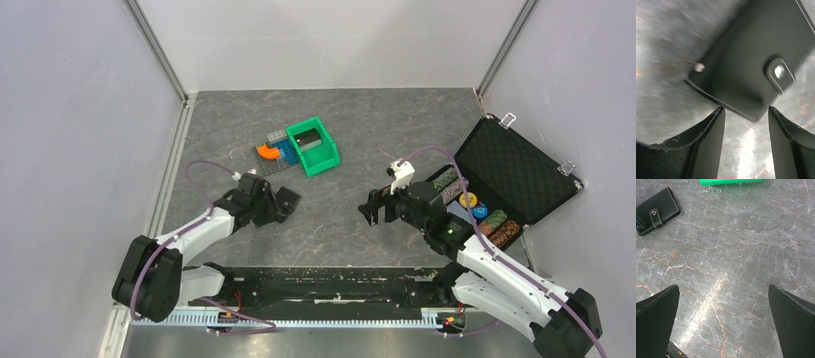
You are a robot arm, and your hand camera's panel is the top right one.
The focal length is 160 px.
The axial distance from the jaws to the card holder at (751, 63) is 2.4 centimetres.
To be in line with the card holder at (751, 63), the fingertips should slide 0.5 centimetres right.
